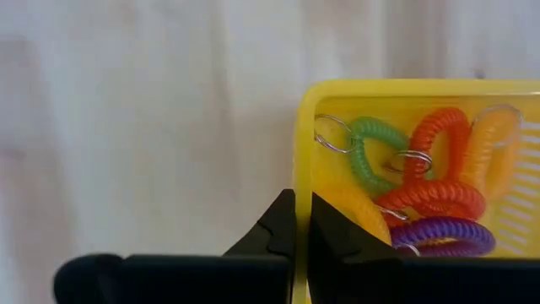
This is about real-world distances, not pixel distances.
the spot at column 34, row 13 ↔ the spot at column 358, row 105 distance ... 16.7cm
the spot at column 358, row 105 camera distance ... 12.7cm
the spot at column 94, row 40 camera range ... 14.1cm
